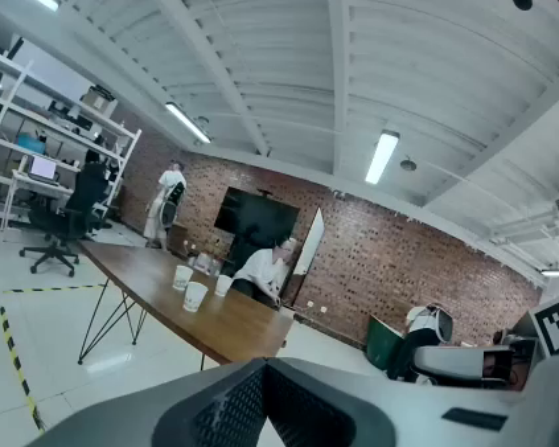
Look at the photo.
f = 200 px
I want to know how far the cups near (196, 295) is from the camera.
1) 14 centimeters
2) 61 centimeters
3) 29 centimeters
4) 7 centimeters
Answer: 2
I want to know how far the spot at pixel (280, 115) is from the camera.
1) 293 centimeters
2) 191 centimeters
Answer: 1
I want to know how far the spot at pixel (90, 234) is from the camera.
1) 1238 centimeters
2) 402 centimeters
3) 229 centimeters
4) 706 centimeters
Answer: 3
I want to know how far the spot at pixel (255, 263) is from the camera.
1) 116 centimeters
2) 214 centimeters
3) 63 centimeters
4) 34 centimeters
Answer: 2
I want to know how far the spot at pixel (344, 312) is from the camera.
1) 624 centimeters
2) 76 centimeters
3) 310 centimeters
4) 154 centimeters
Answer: 3
